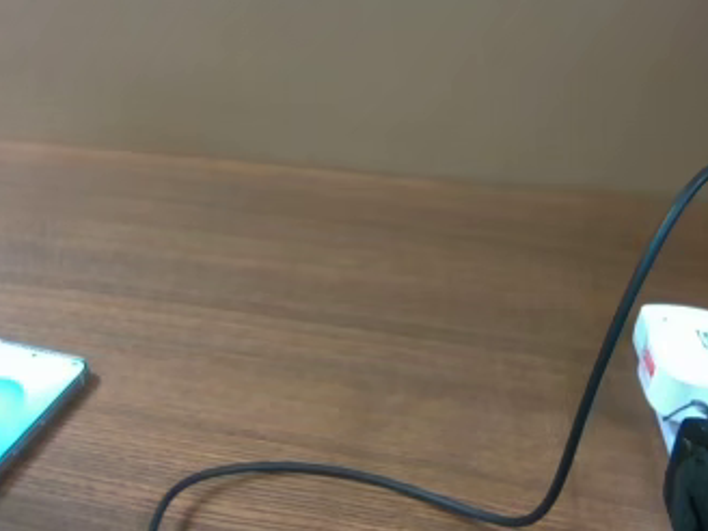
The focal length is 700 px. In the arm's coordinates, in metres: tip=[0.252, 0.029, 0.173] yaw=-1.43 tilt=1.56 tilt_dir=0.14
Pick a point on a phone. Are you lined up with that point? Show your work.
Phone: pixel (20, 378)
Going straight down, the gripper lands: below the image
Gap right in the image: about -0.160 m
Gap up in the image: about 0.219 m
Image right, in the arm's axes = (cos(yaw), sin(yaw)) = (cos(-1.43), sin(-1.43)) = (0.140, -0.990)
Image up, in the arm's axes = (-sin(yaw), cos(yaw)) = (0.990, 0.140)
Move = gap right * image right + gap up * image up = -0.160 * (0.140, -0.990) + 0.219 * (0.990, 0.140) = (0.194, 0.189) m
Target = tip + move = (0.252, 0.029) + (0.194, 0.189) = (0.446, 0.218) m
Length of the move = sqrt(0.194^2 + 0.189^2) = 0.271 m
Lined up (within 0.02 m)? 0.271 >= 0.02, so no
